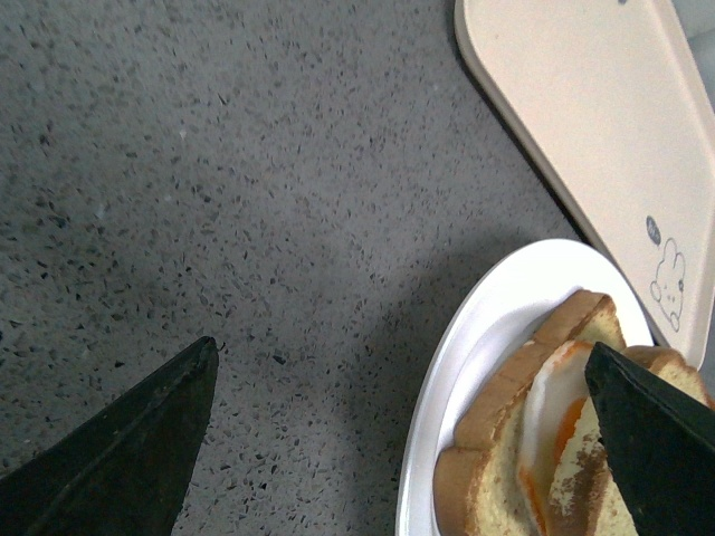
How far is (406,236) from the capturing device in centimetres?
19.6

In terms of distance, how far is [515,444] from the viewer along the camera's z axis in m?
0.197

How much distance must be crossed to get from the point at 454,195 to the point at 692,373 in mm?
133

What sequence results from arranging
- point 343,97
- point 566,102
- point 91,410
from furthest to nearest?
point 566,102 > point 343,97 > point 91,410

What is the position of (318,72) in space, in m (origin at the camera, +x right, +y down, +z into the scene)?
(-0.015, -0.080, 0.175)

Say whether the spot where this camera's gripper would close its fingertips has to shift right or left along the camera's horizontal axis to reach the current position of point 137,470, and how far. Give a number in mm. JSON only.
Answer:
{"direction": "left", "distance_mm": 44}

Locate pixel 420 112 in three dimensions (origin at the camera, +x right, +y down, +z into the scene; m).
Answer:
(0.030, -0.076, 0.208)

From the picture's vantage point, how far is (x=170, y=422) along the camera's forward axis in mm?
79

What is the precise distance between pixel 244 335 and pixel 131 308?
0.118ft

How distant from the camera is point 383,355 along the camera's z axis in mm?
183

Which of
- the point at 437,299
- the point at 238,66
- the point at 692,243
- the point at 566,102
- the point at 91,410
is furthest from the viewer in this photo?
the point at 692,243

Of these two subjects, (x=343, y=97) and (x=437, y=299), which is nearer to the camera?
(x=343, y=97)

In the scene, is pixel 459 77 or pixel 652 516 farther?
pixel 459 77

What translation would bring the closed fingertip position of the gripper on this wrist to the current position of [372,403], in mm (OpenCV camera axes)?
(-3, 30, 77)

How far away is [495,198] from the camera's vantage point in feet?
0.780

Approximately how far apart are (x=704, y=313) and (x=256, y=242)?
1.453 ft

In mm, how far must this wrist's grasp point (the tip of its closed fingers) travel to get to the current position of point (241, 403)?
68

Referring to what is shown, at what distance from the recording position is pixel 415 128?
20.5cm

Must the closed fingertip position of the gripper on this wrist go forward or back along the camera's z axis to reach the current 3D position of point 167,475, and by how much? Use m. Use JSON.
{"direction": "back", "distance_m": 0.022}

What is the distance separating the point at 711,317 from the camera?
42.7cm

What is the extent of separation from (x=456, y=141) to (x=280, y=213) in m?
0.109

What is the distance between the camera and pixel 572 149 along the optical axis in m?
0.288

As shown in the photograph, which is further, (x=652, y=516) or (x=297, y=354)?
(x=297, y=354)

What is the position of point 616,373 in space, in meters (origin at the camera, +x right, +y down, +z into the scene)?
(0.052, 0.020, 0.090)

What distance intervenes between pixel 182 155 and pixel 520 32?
8.59 inches

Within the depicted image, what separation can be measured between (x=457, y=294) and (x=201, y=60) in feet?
0.472

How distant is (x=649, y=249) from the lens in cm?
35.5
